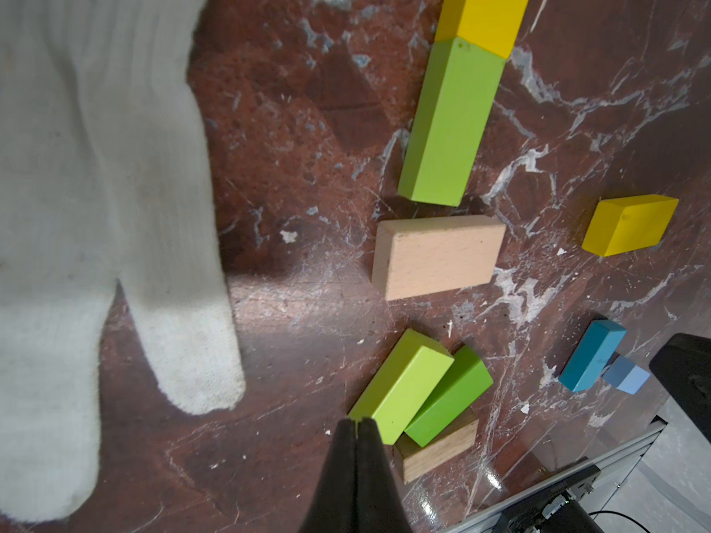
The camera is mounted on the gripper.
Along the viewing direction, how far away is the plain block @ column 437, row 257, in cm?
12.7 cm.
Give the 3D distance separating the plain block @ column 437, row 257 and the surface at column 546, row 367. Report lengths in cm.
19.2 cm.
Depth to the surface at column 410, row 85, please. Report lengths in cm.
10.7 cm.
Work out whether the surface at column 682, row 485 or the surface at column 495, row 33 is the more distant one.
The surface at column 682, row 485.
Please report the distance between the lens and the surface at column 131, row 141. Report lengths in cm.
7.6 cm.
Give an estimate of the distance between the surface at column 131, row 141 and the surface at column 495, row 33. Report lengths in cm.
11.4 cm.
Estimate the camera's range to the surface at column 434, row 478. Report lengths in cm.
24.9 cm.
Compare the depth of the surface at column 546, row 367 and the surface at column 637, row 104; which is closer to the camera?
The surface at column 637, row 104.
